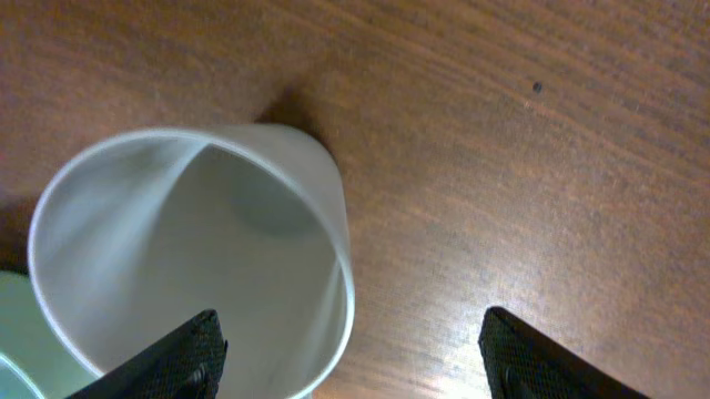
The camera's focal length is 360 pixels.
**Question:** Operator check: the white cup left or right of TCP? Answer in a sentence.
**Answer:** Relative to the end effector, the white cup falls on the left.

